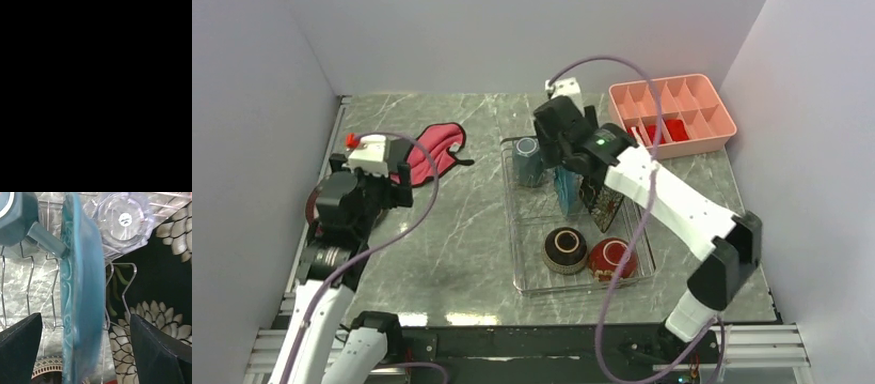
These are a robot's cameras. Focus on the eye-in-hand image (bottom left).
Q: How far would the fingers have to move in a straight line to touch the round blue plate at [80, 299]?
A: 3.7 cm
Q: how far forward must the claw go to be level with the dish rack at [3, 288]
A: 11.6 cm
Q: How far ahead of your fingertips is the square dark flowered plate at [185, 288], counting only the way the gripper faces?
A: 6.8 cm
